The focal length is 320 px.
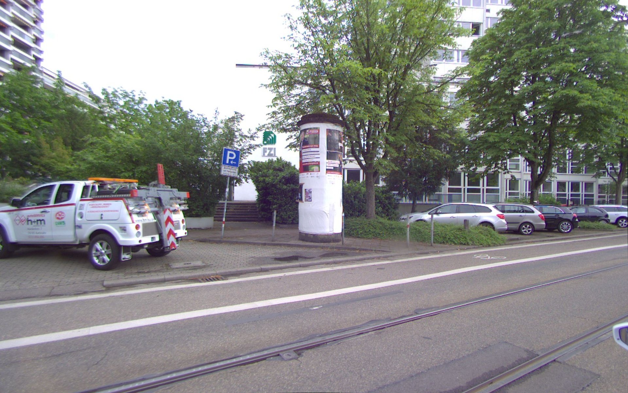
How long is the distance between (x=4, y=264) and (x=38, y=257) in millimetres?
684

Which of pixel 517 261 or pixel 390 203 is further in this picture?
pixel 390 203

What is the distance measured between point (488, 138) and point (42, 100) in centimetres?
3914

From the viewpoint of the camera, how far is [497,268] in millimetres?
7160

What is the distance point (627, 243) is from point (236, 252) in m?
13.9

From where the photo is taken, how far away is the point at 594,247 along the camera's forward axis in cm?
1060

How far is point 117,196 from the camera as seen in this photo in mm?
6724

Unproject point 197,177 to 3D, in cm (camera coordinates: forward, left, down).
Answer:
(1347, 500, -85)

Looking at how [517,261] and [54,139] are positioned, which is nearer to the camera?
[517,261]

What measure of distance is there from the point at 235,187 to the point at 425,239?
1785 centimetres

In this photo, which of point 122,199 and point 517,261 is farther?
point 517,261

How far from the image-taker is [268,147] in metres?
26.1

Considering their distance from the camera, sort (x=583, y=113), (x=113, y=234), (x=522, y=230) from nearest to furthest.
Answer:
(x=113, y=234)
(x=522, y=230)
(x=583, y=113)

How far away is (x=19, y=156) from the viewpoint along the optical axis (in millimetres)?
26577

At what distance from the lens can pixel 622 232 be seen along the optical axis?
16259 millimetres

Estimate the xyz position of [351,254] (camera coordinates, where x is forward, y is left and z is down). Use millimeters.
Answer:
(8869, -977, 1470)

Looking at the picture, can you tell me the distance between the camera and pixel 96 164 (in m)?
12.1

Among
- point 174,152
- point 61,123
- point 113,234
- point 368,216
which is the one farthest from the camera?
point 61,123

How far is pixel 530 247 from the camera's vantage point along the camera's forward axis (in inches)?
419

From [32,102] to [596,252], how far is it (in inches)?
1861

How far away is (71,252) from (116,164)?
487 centimetres

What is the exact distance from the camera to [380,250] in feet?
31.2

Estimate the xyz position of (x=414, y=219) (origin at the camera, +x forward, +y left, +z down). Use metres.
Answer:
(13.12, -3.99, 0.82)
